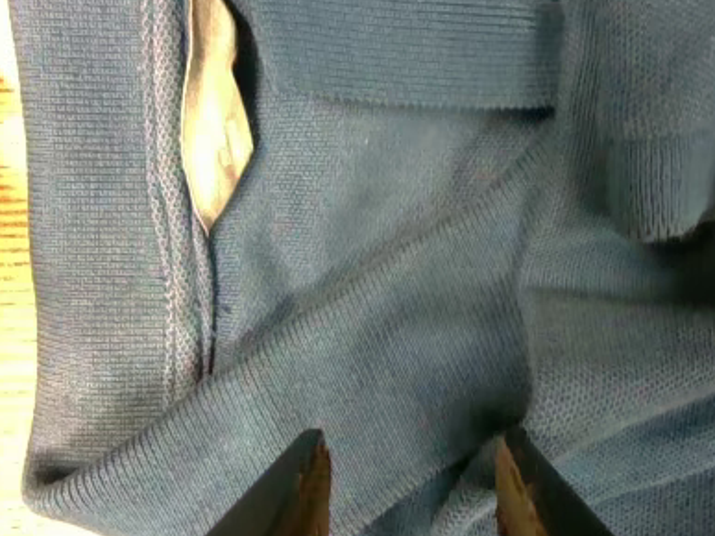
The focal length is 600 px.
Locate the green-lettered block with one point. Not in the image.
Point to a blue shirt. (x=379, y=283)
